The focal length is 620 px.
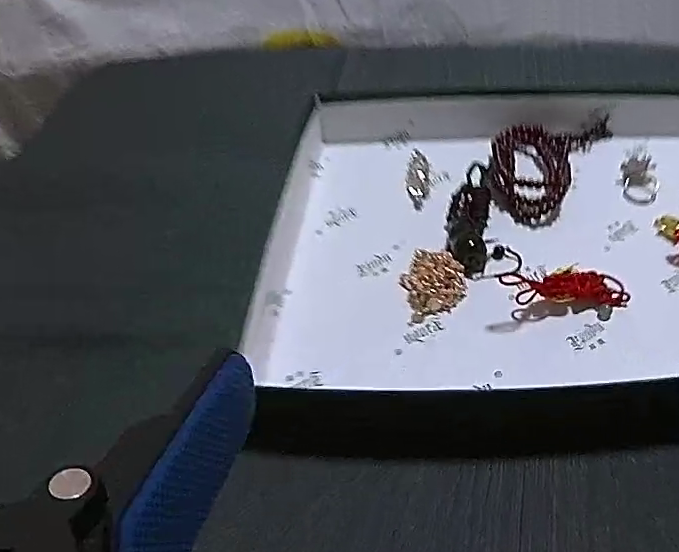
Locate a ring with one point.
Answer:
[637, 187]

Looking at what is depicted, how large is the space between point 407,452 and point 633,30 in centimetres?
44.2

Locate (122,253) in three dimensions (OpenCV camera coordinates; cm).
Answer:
(-12.4, -1.0, 33.7)

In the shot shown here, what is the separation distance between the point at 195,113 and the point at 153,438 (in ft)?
1.345

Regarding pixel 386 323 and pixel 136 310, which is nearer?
pixel 386 323

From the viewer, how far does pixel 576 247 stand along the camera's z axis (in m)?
0.287

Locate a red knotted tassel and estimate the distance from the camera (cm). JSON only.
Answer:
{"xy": [570, 294], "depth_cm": 26.5}

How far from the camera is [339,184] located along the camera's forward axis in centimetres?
34.9

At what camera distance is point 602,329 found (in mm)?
252

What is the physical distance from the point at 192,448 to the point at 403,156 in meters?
0.290

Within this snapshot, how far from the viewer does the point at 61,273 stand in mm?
333

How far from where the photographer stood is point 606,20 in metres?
0.476

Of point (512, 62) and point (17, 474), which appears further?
point (512, 62)

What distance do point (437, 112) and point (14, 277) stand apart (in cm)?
27.6

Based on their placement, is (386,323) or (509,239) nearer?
(386,323)

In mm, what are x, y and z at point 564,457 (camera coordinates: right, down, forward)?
(82, 71, 216)

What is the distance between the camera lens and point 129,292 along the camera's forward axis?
1.031 feet

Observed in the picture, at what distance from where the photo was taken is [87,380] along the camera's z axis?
0.910 ft

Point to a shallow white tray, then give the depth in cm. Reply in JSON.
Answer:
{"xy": [310, 249], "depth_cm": 31.6}

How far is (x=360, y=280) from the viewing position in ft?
0.969
